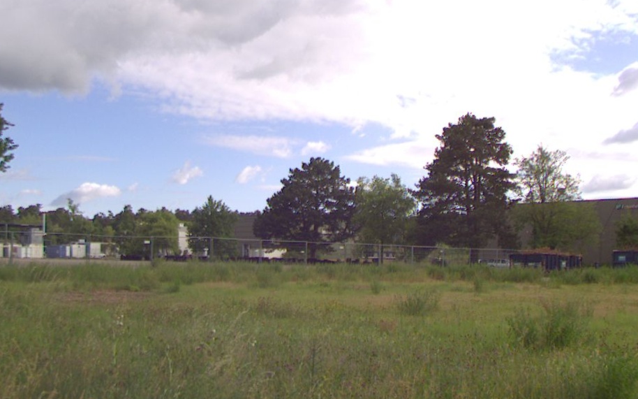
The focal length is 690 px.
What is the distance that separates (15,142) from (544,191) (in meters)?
69.2

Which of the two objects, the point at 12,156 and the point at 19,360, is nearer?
the point at 19,360

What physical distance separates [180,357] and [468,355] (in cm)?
345

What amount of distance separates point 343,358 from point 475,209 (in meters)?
75.5

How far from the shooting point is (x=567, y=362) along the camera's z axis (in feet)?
24.2

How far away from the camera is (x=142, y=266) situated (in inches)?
1077

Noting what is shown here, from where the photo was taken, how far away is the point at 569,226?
82.2 metres

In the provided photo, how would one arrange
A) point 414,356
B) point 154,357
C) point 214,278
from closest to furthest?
point 154,357, point 414,356, point 214,278

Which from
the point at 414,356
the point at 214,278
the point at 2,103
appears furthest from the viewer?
the point at 214,278

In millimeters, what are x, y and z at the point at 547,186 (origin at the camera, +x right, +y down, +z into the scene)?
(25672, -1231, 82112)

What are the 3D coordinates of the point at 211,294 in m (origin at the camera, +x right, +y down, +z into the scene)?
(-3.02, 2.55, 19.04)

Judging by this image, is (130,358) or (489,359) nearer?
(130,358)

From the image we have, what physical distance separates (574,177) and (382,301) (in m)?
69.4

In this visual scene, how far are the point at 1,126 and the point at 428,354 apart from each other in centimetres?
2075

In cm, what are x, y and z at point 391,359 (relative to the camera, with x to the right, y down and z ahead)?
(73, 156, 703)

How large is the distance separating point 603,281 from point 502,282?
619 cm

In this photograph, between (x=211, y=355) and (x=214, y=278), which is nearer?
(x=211, y=355)

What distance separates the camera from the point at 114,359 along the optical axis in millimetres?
6342

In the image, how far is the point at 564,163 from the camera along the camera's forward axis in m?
82.0

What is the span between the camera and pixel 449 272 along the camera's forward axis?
35136 mm

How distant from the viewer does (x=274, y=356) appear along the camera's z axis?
24.4 ft

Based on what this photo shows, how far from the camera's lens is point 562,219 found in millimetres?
81406

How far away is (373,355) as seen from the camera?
7.64 m
